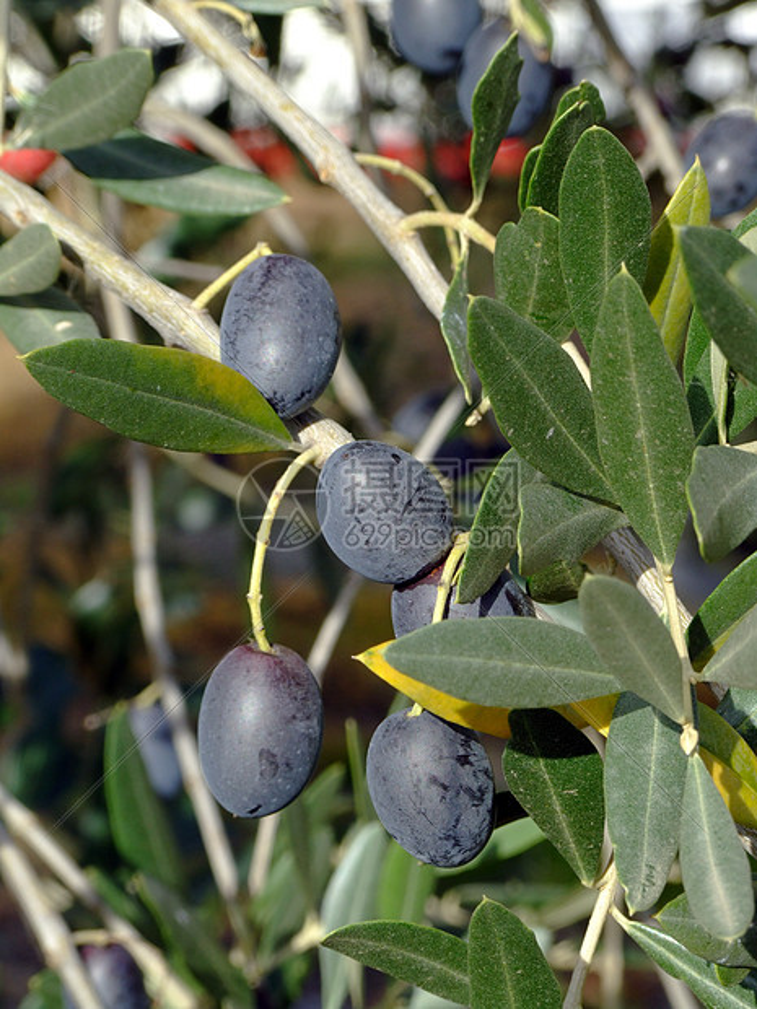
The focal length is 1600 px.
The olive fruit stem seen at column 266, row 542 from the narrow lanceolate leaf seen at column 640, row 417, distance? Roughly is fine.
roughly 5 centimeters
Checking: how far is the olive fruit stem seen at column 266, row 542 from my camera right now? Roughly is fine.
roughly 22 centimeters
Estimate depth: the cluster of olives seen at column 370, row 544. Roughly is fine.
roughly 22 centimeters
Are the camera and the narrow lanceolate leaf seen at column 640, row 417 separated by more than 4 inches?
yes
